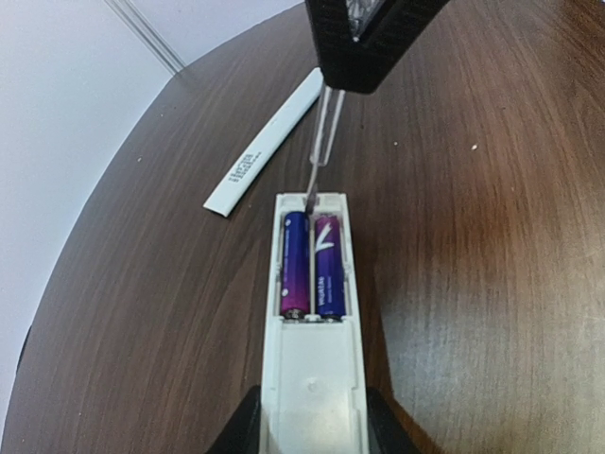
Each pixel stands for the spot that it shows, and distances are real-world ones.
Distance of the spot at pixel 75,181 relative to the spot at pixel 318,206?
~52.4 cm
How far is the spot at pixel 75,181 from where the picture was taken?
44.2 cm, roughly.
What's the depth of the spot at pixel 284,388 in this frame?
It's 8.0 cm away.
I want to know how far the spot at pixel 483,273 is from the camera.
It's roughly 10.4 cm from the lens.
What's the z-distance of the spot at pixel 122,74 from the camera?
52.6 cm, roughly.
